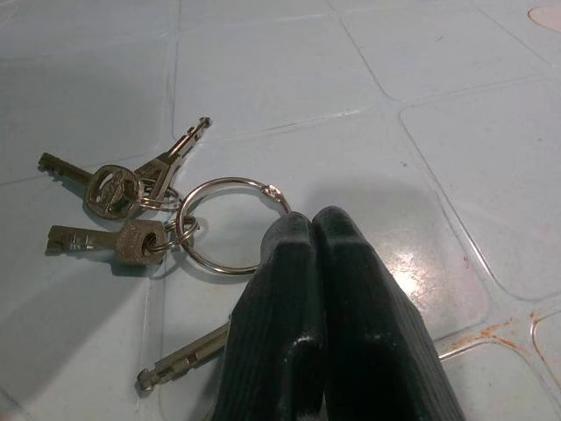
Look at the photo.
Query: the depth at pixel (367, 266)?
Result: 0.071 m
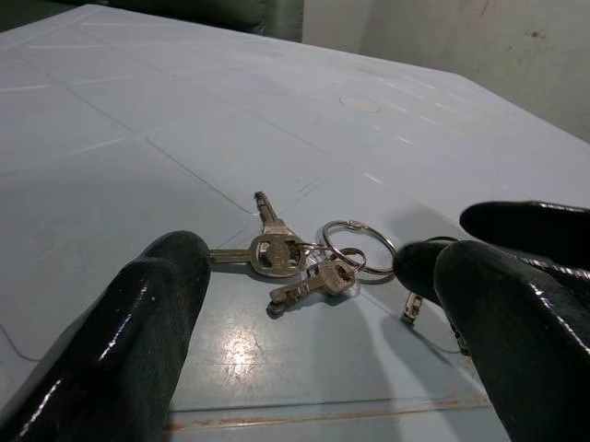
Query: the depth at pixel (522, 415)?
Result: 0.068 m
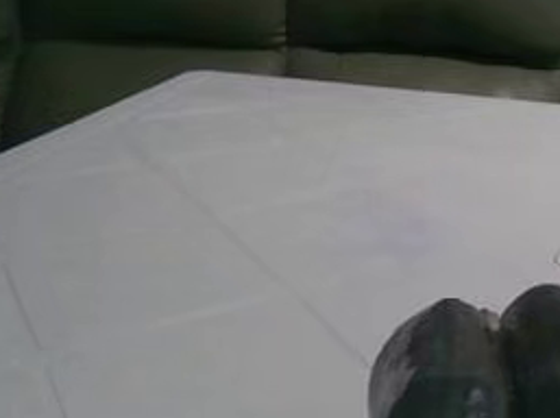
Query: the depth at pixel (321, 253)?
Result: 0.444 m
